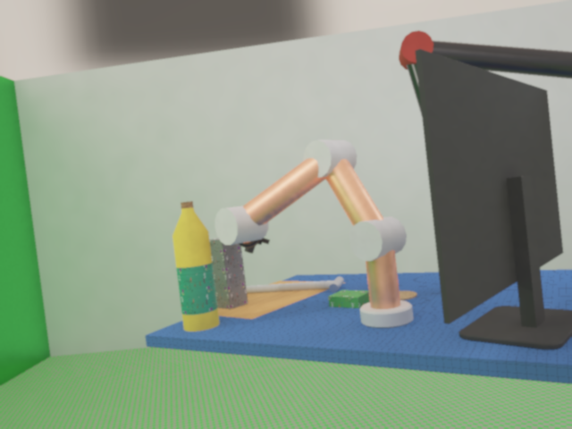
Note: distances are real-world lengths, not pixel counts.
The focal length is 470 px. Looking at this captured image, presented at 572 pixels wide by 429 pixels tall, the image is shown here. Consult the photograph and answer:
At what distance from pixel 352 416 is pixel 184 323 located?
1635 mm

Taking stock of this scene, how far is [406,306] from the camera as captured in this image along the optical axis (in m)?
0.987

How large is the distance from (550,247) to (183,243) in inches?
32.36

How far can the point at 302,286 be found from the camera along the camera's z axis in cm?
144.7

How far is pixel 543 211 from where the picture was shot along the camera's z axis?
39.17 inches

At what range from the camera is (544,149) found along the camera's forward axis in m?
1.029

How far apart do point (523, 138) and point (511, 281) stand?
0.964 ft

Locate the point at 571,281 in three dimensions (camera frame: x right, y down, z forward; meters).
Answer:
(0.723, 0.169, 1.183)

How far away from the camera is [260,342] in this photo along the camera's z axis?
38.01 inches

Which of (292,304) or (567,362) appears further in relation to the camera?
(292,304)

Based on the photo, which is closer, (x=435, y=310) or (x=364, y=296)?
(x=435, y=310)

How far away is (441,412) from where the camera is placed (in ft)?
7.757

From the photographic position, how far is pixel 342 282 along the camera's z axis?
57.36 inches

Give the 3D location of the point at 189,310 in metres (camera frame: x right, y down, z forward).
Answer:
(-0.230, 0.230, 1.117)

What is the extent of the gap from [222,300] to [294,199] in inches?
17.06

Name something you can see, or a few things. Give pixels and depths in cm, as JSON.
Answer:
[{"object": "box", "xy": [349, 298], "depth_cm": 116.9}, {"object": "hammer", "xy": [297, 287], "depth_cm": 145.2}, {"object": "bottle", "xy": [195, 272], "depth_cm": 111.3}, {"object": "monitor", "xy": [491, 203], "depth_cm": 78.2}]

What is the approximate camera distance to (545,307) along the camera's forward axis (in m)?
0.977

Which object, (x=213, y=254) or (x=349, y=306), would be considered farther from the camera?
(x=213, y=254)
